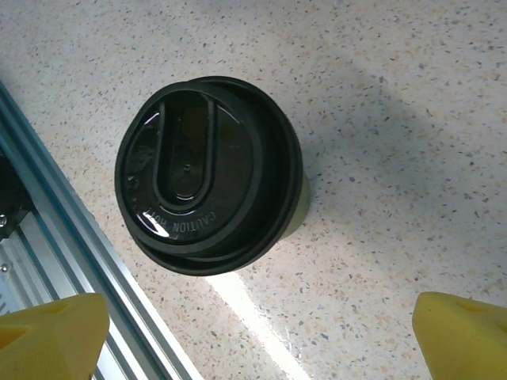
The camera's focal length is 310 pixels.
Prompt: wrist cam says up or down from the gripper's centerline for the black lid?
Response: up

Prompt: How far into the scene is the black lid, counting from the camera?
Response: approximately 0.124 metres

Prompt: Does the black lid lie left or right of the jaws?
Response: left

